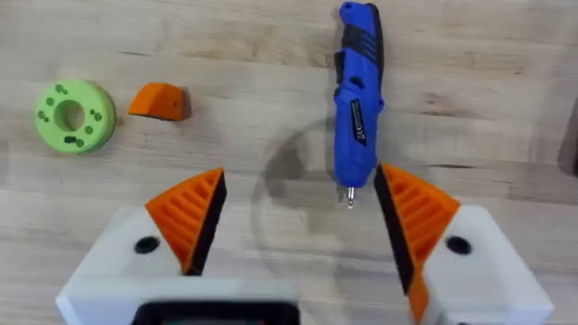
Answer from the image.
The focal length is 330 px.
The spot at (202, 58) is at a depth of 15.9 inches.
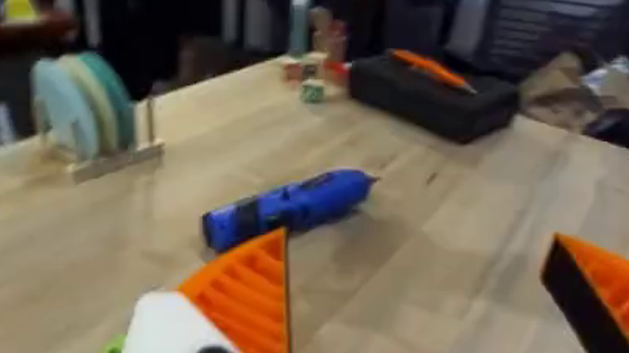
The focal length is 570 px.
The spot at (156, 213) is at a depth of 22.9 inches.
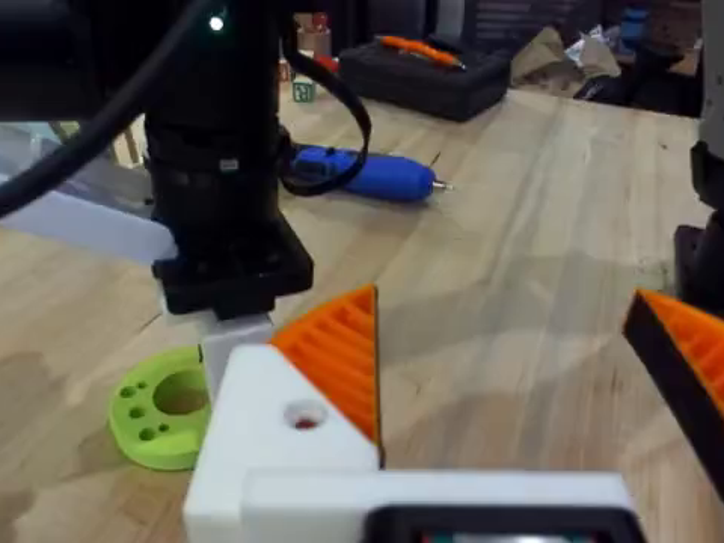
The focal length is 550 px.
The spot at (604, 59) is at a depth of 62.7 inches.
